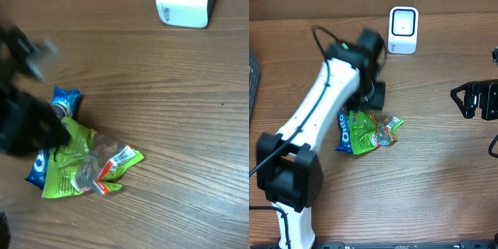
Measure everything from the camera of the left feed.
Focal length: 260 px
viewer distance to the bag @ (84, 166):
42.4 centimetres
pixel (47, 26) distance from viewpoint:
62.6 centimetres
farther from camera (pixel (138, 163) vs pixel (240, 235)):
Pixel (138, 163)
